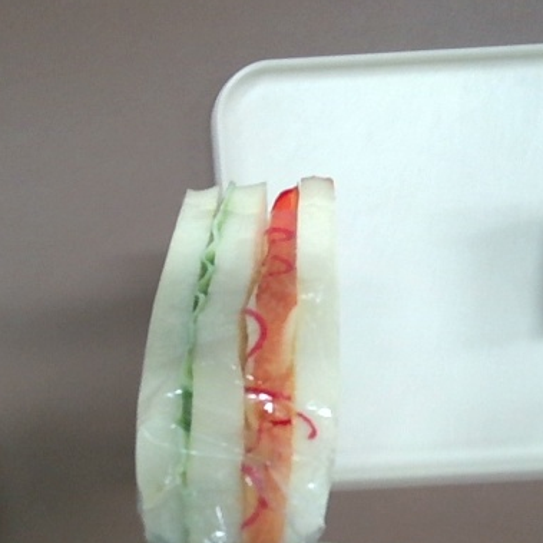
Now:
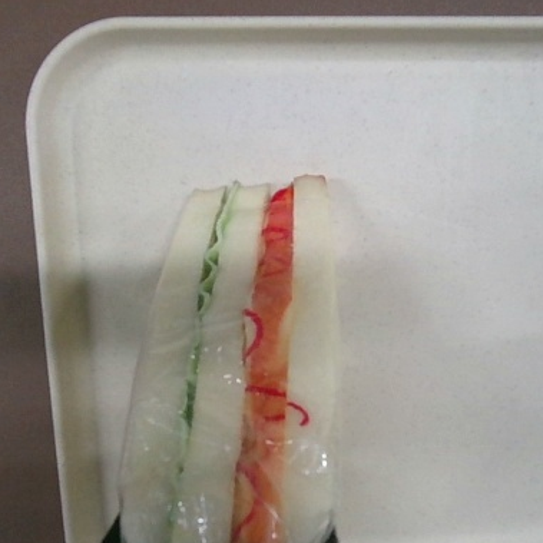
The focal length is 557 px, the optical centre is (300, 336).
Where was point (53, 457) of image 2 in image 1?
hidden
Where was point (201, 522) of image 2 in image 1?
moved
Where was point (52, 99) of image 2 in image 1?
[225, 108]
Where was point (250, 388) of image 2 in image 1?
moved
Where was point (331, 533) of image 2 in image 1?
on the gripper
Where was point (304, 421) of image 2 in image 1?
moved
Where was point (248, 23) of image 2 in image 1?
[334, 60]
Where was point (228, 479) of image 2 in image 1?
moved
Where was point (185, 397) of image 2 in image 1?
moved
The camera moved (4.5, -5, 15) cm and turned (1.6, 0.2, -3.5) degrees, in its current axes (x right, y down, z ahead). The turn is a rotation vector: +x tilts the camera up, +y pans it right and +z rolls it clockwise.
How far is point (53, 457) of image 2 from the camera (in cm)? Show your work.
Same point in image 1: hidden, so can't triangulate
Estimated depth ~ 21.3 cm
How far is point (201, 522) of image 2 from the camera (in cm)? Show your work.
Same point in image 1: it moved, so can't triangulate
Estimated depth ~ 11.2 cm
